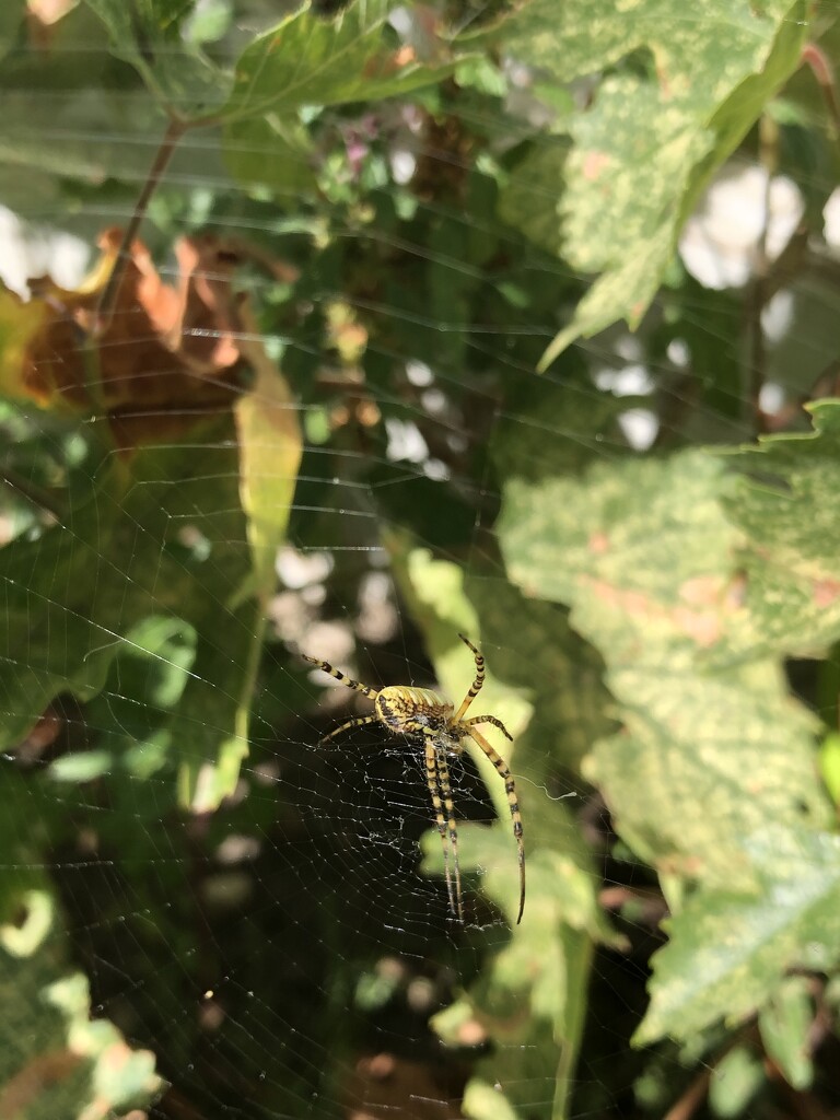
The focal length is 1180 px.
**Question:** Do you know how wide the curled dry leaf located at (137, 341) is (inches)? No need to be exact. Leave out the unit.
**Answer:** 2

